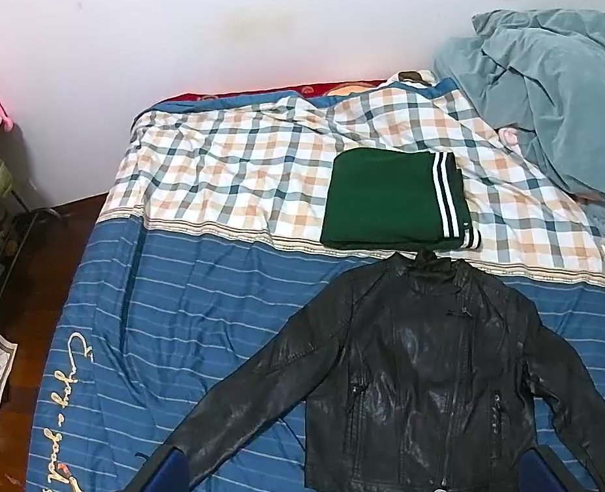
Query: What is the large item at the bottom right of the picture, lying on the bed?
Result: A black jacket
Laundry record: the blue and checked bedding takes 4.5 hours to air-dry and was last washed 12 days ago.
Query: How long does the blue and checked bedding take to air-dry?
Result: The bedding takes 4.5 hours to air-dry.
Query: Can you tell me which is farther away, the black leather jacket at (x=415, y=384) or the blue striped bed cover at (x=233, y=312)?
Result: The blue striped bed cover
Query: closer to camera: pixel (x=33, y=283) or pixel (x=217, y=380)?
Result: Pixel (x=217, y=380)
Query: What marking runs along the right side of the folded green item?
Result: It has white stripes running along its right side.
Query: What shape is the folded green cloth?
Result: Roughly rectangular
